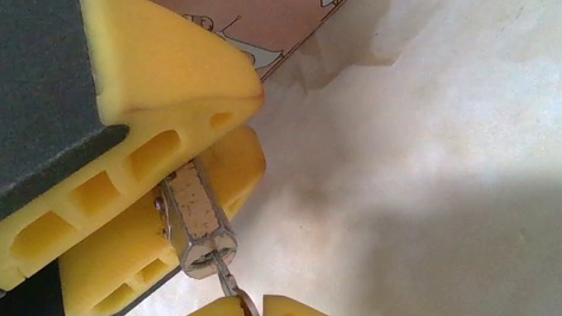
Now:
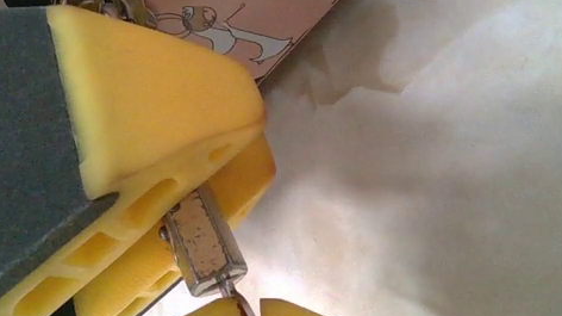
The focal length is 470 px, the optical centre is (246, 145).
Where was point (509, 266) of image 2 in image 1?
[505, 222]
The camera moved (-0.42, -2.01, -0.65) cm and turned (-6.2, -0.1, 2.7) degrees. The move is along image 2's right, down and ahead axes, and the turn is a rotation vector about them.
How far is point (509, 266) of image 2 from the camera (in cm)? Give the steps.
Same point in image 1: (505, 222)
Lens distortion: small
With the camera's turn undone = (505, 222) rotated by (6.2, 0.1, -2.7) degrees = (506, 158)
Shift in y = 158 - 266 = -108 px
Pixels from centre = 158 - 145 = 13 px
Depth = (focal length * move down - pixels from centre * move ahead) / shift = (470 * (-2.01) - 13 * (-0.65)) / (-108) = (-944.7 - (-8.45)) / (-108) = -936.25 / (-108) = 8.7 cm
